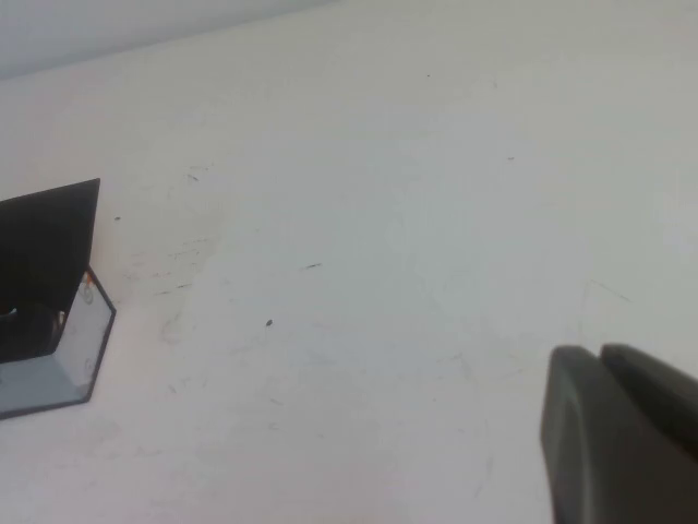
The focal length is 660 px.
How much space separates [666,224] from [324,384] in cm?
19.2

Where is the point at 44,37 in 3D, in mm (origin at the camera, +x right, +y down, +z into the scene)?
(-312, -246, 687)

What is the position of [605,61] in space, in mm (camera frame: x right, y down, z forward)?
(183, -152, 472)

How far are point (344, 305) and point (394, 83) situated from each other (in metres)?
0.241

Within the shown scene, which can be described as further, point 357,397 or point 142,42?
point 142,42

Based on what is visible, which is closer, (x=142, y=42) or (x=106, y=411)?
(x=106, y=411)

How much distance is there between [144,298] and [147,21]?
0.409m

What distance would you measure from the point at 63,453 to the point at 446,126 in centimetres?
30.9

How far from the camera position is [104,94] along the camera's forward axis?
631 millimetres

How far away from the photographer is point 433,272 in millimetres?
351

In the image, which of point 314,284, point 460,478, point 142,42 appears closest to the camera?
point 460,478

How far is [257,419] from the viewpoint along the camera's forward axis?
0.305 m

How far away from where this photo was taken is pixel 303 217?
413 mm

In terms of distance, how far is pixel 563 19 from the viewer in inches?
21.13

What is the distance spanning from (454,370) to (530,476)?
6.0 cm

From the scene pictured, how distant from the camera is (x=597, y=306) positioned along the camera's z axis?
309 millimetres

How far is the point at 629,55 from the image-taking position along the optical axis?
0.471m

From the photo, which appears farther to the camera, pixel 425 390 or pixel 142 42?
pixel 142 42

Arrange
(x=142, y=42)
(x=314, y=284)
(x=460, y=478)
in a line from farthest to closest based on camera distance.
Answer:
1. (x=142, y=42)
2. (x=314, y=284)
3. (x=460, y=478)

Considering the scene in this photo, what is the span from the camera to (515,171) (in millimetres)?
400

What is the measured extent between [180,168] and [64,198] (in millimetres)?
109

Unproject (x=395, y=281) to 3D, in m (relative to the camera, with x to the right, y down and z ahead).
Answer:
(0.026, 0.003, 0.353)

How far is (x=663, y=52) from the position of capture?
46.4cm
